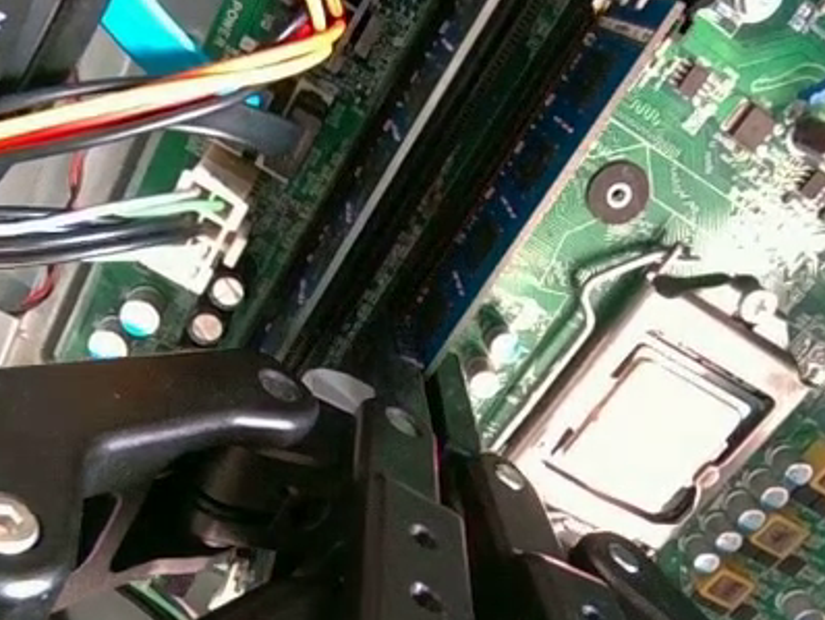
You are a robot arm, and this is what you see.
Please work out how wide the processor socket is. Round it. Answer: 2 in
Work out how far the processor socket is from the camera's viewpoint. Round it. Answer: 7 in
